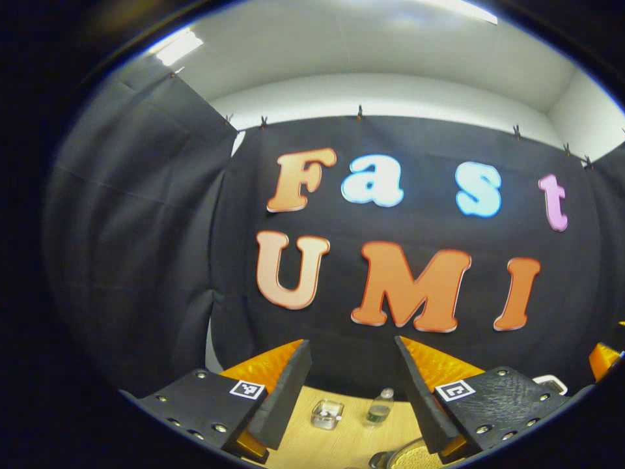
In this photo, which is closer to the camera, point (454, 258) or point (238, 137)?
point (454, 258)

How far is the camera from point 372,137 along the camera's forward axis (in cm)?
50.9

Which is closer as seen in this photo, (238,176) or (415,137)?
(415,137)

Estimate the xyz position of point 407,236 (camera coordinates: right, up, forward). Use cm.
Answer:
(22.6, -0.4, 45.7)

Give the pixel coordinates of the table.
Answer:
(338, 443)

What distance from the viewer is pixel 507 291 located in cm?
32.0

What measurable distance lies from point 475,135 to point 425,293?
0.517 metres

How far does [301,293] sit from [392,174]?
432 millimetres

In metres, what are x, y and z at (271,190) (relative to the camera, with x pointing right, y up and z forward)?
(-0.135, 0.157, 0.642)

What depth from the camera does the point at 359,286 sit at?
1.607ft

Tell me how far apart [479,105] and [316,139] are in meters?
0.570

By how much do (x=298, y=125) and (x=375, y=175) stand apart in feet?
1.076

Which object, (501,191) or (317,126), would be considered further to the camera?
(317,126)

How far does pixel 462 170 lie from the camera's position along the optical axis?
15.97 inches

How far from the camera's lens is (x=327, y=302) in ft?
1.708

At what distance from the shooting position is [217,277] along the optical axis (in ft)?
2.129

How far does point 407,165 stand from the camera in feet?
1.552

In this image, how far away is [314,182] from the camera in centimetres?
57.9
